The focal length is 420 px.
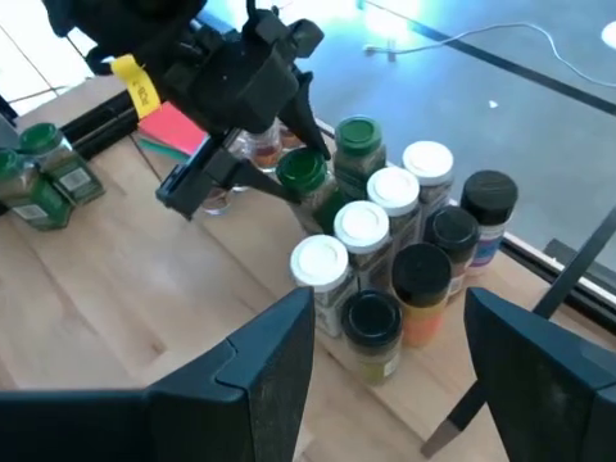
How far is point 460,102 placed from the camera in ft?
5.83

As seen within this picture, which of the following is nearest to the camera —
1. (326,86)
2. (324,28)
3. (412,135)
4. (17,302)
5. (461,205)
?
(461,205)

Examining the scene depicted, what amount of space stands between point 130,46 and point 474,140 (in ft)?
5.23

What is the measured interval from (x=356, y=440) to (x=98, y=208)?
454 millimetres

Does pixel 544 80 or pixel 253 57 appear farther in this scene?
pixel 544 80

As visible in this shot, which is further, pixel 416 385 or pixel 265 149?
pixel 265 149

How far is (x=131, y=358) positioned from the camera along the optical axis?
466 mm

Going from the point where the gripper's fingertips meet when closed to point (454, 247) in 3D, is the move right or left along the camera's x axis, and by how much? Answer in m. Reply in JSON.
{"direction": "right", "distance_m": 0.092}

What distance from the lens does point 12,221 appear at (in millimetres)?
608

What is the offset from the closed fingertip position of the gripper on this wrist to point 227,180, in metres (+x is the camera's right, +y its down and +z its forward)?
(-0.082, -0.057, 0.215)

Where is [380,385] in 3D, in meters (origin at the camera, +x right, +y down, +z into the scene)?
(0.065, 0.136, 0.361)

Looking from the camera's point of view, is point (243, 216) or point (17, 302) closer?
point (243, 216)

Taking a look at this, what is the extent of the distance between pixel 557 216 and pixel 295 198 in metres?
1.35

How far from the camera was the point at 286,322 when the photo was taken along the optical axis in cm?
8.3

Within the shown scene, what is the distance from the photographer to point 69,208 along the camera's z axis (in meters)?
0.59

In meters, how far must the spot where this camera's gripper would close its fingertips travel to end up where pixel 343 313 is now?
0.19

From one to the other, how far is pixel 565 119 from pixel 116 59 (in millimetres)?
1825

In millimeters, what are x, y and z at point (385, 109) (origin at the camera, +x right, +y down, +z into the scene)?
(348, -539, 1821)

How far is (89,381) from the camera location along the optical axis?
459 mm

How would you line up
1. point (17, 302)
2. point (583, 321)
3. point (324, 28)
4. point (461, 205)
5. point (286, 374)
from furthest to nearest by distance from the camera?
point (324, 28)
point (17, 302)
point (583, 321)
point (461, 205)
point (286, 374)

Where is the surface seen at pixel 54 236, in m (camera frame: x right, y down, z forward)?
(-0.330, 0.008, 0.581)

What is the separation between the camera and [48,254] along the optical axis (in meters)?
0.56

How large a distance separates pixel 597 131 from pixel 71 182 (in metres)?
1.80

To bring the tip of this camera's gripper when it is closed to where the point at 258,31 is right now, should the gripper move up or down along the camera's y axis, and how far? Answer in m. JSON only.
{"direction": "up", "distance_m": 0.144}

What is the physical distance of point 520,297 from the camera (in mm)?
387

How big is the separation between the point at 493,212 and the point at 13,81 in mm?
954

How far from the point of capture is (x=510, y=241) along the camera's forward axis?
0.45m
